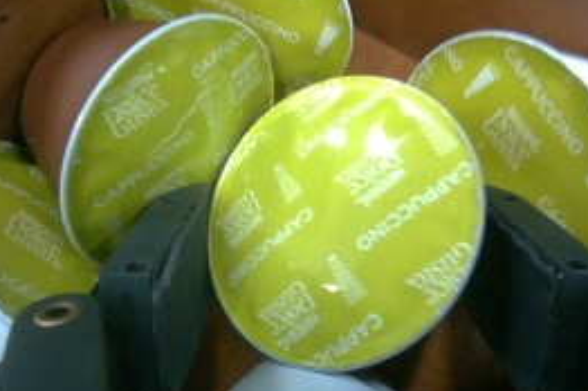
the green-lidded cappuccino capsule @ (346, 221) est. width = 4.3 cm
